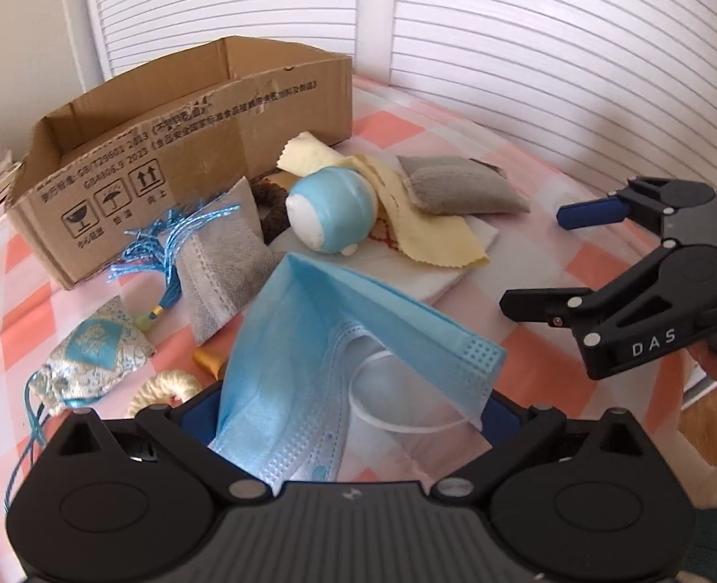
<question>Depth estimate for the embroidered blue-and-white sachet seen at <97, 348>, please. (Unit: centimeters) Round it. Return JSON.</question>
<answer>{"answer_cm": 13}</answer>
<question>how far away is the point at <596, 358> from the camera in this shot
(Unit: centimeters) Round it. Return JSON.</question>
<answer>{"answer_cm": 11}</answer>
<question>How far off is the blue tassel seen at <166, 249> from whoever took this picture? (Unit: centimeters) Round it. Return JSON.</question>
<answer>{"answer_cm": 18}</answer>
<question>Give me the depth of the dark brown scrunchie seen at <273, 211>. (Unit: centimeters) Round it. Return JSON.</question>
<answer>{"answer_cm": 20}</answer>
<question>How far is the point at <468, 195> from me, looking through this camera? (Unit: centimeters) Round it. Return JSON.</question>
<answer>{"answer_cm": 21}</answer>
